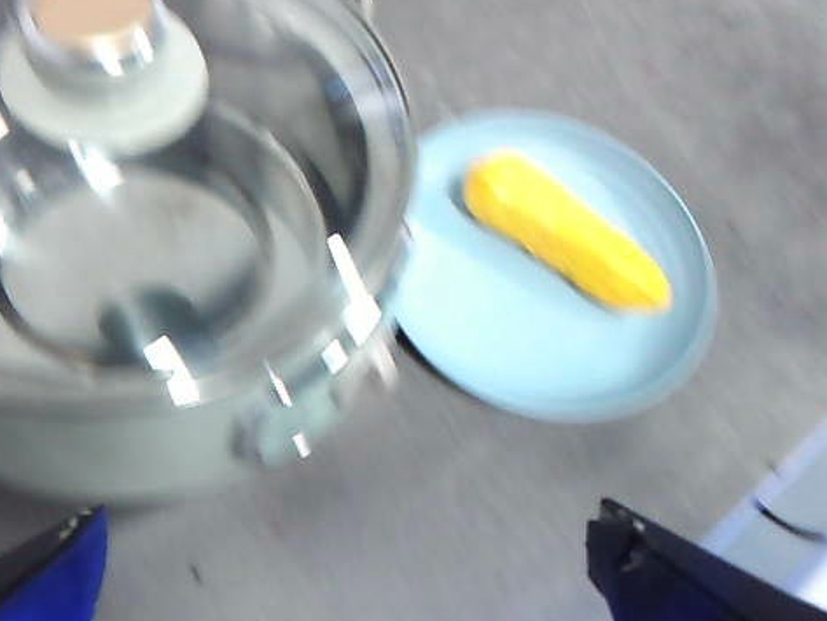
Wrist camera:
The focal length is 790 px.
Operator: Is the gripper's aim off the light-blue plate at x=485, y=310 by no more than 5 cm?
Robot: no
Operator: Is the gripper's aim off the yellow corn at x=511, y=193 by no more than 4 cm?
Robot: no
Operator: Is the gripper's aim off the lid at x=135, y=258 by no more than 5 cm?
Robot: no
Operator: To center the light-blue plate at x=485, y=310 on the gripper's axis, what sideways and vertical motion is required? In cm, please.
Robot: 7.5 cm right, 5.4 cm down
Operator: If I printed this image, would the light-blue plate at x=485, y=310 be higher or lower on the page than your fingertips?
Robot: higher
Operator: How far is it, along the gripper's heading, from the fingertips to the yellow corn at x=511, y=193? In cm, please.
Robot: 33.7 cm
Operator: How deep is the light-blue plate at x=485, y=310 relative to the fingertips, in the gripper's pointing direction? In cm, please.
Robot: 31.5 cm
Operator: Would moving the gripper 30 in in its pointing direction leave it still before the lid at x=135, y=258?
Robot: no
